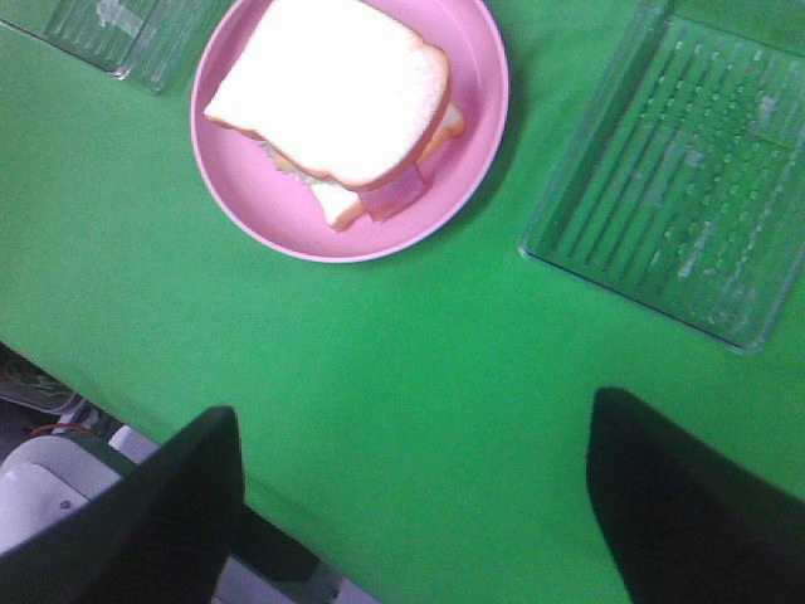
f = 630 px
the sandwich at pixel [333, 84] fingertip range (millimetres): 300
